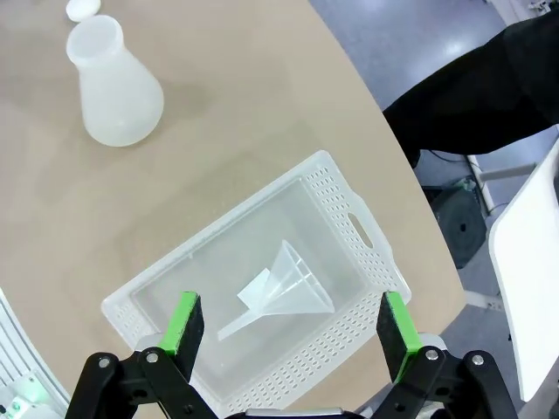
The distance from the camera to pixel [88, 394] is eight centimetres.
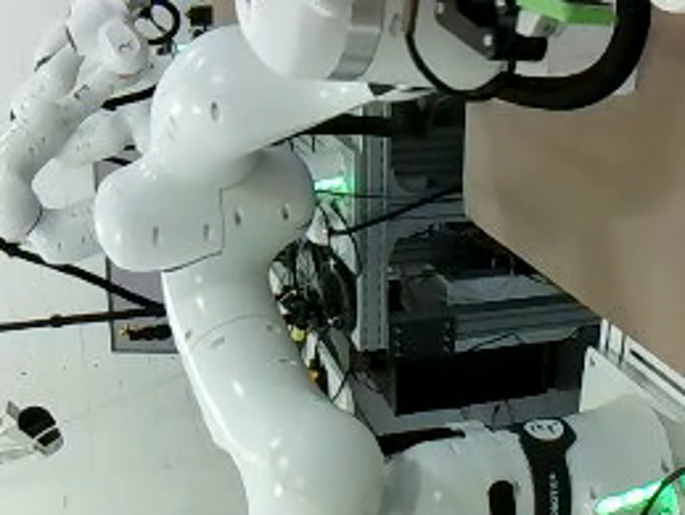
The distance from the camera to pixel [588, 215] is seventy-two centimetres.
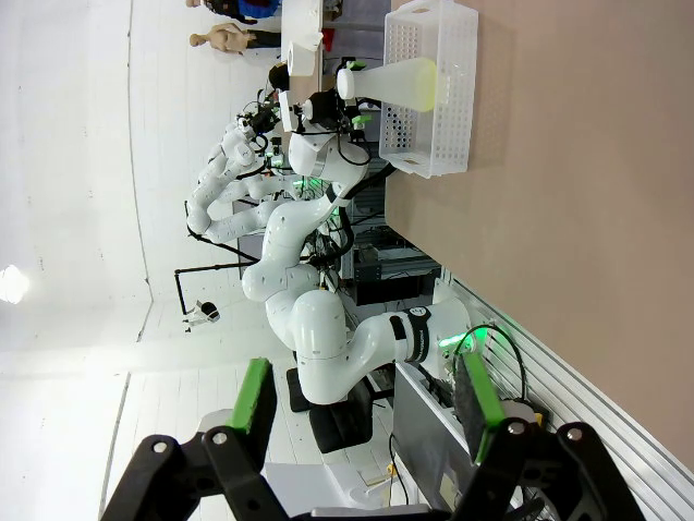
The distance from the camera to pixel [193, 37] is three hundred seventy-seven centimetres.
